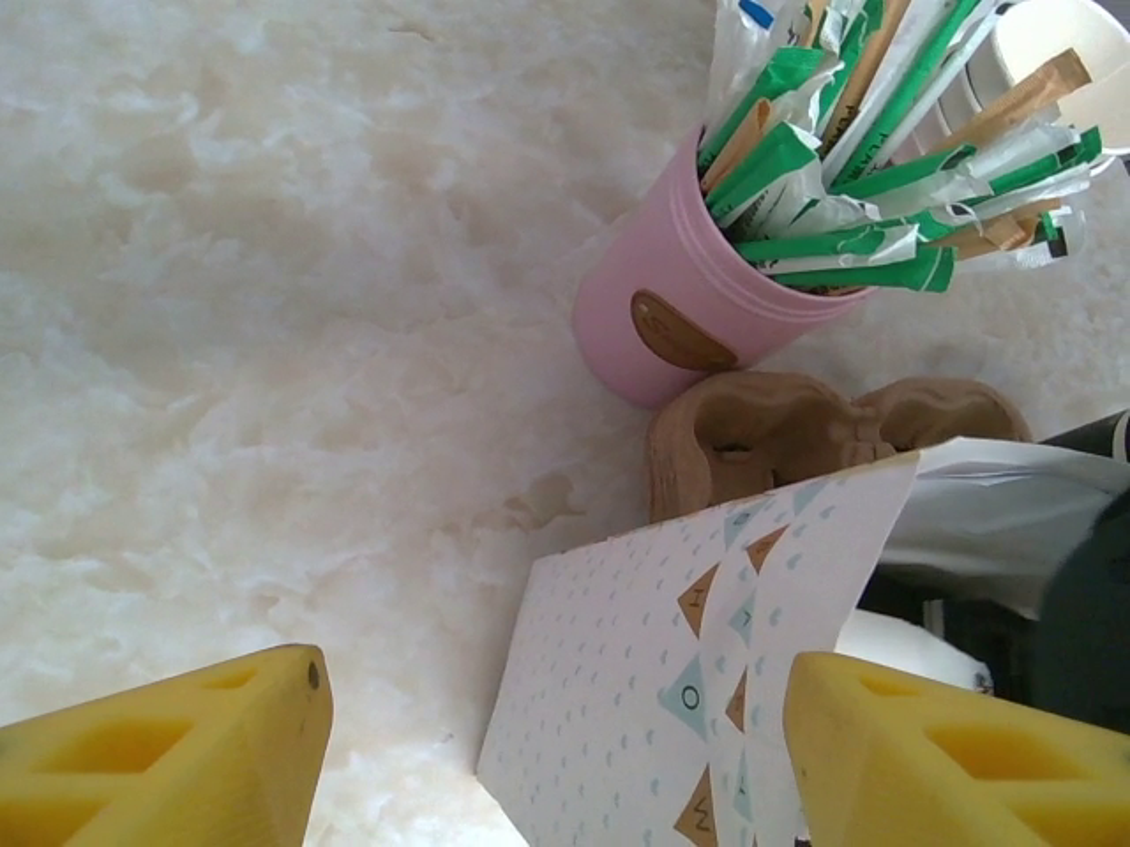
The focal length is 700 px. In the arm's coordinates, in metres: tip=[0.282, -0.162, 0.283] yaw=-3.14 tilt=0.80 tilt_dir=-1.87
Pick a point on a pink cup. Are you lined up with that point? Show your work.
Pink cup: at (673, 309)
Going straight down, the gripper lands at: (393, 655)
Error right in the image ≈ 0.104 m
Error up in the image ≈ 0.151 m
Image right, in the arm's axes = (cos(yaw), sin(yaw)) = (cos(-3.14), sin(-3.14)) = (-1.000, -0.002)
Image up, in the arm's axes = (-sin(yaw), cos(yaw)) = (0.002, -1.000)
Move = error right · image right + error up · image up = 0.104 · (-1.000, -0.002) + 0.151 · (0.002, -1.000) = (-0.104, -0.151) m
New position = tip + move = (0.282, -0.162) + (-0.104, -0.151) = (0.178, -0.313) m
Distance to move = √((-0.104)² + (-0.151)²) = 0.183 m
Lined up (within 0.02 m)? 0.183 ≥ 0.02, so no
